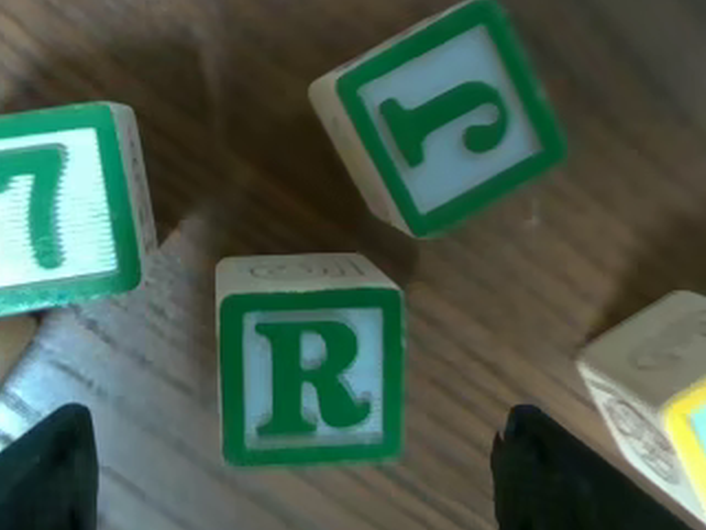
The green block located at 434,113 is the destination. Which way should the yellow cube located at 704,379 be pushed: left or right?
Left

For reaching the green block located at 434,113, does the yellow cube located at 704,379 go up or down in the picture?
Up

